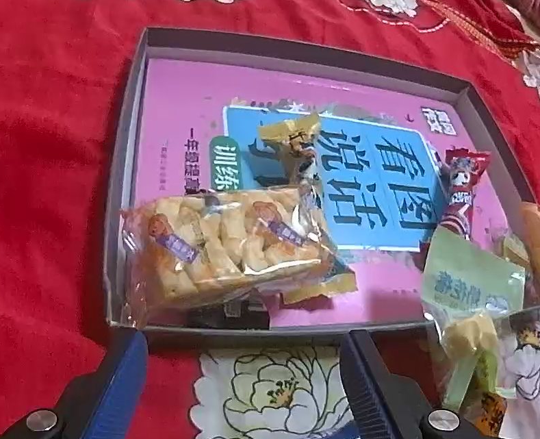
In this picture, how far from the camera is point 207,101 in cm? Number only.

29.1

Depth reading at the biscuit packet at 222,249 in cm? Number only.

17.9

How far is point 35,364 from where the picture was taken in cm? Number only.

15.9

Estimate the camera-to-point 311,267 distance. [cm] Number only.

19.1

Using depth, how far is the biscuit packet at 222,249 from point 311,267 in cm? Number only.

4.2

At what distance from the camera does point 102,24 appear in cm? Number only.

30.4

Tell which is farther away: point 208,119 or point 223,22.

point 223,22

